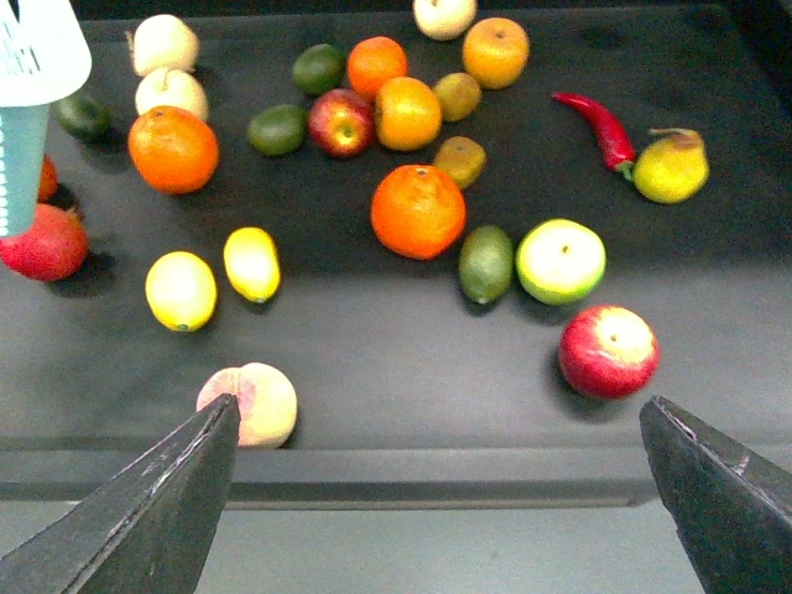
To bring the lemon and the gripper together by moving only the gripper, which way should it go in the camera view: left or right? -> Left.
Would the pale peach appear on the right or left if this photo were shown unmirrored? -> Left.
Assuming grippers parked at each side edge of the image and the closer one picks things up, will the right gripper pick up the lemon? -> No.
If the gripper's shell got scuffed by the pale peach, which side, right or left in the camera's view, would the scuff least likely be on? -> Right.
